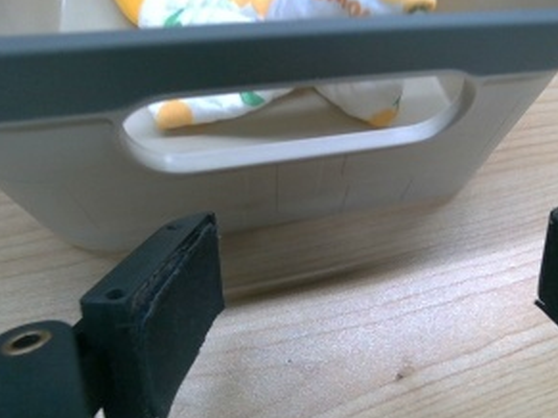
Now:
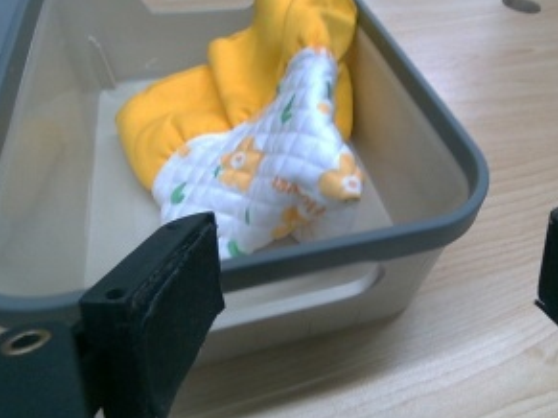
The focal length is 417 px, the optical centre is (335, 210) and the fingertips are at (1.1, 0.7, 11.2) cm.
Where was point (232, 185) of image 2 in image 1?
[247, 5]
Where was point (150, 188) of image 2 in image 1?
[135, 18]
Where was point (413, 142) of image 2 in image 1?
out of view
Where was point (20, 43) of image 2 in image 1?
out of view
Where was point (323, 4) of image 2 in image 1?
out of view
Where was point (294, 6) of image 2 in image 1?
out of view
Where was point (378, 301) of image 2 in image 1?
[439, 167]
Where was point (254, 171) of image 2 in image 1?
out of view
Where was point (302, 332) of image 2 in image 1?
[334, 201]
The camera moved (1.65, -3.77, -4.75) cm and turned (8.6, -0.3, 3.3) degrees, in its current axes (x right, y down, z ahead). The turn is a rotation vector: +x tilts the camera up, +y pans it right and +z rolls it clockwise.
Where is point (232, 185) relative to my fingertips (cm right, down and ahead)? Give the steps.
Match in image 1: (247, 5)
Lens distortion: small
With the camera's turn undone = (247, 5) rotated by (-8.6, 0.3, -3.3) degrees = (245, 83)
Shift in y = 83 − 185 = -102 px
Pixels from centre = 83 − 210 = -127 px
Depth = (focal length × move down − pixels from centre × move ahead) ÷ shift = (417 × (-3.77) − (-127) × (-4.75)) ÷ (-102) = (-1572.09 − 603.25) ÷ (-102) = -2175.34 ÷ (-102) = 21.3 cm
Right of the camera = (x − centre x) × depth ÷ focal length = (232 − 335) × 21.3 ÷ 417 = -5.3 cm
Down from the camera = (y − centre y) × depth ÷ focal length = (185 − 210) × 21.3 ÷ 417 = -1.3 cm
Offset = (right, down, depth) − fingertips = (-5.3, -1.3, 21.3) − (1.1, 0.7, 11.2) = (-6.4, -2.0, 10.1) cm
Between the fingers? no
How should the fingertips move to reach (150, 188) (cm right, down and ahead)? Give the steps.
Match in image 1: (135, 18)
Lens distortion: small
With the camera's turn undone = (135, 18) rotated by (-8.6, 0.3, -3.3) degrees = (140, 101)
Shift in y = 101 − 188 = -87 px
Pixels from centre = 101 − 210 = -109 px
Depth = (focal length × move down − pixels from centre × move ahead) ÷ shift = (417 × (-3.77) − (-109) × (-4.75)) ÷ (-87) = (-1572.09 − 517.75) ÷ (-87) = -2089.84 ÷ (-87) = 24.0 cm
Right of the camera = (x − centre x) × depth ÷ focal length = (150 − 335) × 24.0 ÷ 417 = -10.6 cm
Down from the camera = (y − centre y) × depth ÷ focal length = (188 − 210) × 24.0 ÷ 417 = -1.3 cm
Offset = (right, down, depth) − fingertips = (-10.6, -1.3, 24.0) − (1.1, 0.7, 11.2) = (-11.7, -2.0, 12.8) cm
Between the fingers? no
